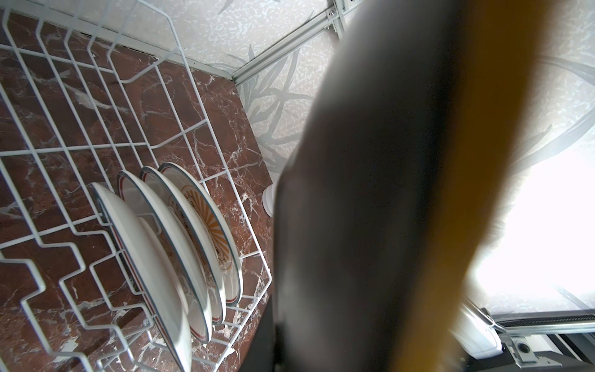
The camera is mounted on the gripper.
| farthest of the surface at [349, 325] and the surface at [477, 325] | The surface at [477, 325]. |
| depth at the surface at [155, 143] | 14.8 inches. |
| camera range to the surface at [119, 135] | 12.8 inches. |
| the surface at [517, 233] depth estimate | 24.8 inches. |
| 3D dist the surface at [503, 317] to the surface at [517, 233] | 11.6 inches. |
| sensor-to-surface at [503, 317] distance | 27.8 inches. |
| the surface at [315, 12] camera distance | 23.5 inches. |
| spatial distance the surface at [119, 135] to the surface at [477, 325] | 25.2 inches. |
